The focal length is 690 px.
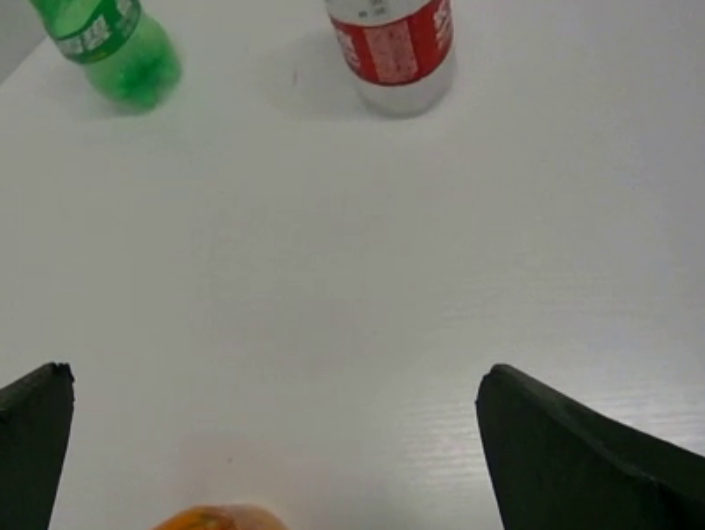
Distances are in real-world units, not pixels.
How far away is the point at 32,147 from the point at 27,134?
1.2cm

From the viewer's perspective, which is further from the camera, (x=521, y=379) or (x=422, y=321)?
(x=422, y=321)

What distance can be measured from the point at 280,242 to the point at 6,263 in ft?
0.660

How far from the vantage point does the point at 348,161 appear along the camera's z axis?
1.404 feet

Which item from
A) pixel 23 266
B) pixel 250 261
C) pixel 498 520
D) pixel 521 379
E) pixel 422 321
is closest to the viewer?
pixel 521 379

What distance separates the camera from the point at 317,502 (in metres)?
0.369

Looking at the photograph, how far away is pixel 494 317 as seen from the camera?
38.0cm

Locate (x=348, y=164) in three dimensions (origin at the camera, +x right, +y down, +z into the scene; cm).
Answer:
(-0.3, -6.1, 42.7)

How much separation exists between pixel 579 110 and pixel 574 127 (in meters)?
0.011

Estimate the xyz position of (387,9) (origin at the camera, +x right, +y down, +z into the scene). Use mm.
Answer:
(16, -121, 333)

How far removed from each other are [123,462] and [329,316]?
15.1 centimetres

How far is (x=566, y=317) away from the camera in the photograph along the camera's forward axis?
37.2 cm

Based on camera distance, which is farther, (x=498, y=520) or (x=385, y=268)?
(x=385, y=268)

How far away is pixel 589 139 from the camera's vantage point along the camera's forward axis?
1.312 ft

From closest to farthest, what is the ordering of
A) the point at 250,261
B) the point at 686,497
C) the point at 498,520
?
the point at 686,497 < the point at 498,520 < the point at 250,261

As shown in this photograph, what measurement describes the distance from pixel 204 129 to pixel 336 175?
0.330 feet

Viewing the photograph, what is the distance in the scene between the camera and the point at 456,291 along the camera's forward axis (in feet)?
1.276

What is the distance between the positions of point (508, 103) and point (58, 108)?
1.039 feet

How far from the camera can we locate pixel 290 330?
0.402 m

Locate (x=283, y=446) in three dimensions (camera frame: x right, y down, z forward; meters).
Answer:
(-0.039, 0.101, 0.382)

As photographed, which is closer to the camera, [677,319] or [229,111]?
[677,319]

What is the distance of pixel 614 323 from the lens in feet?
1.203

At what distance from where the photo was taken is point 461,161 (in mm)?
412
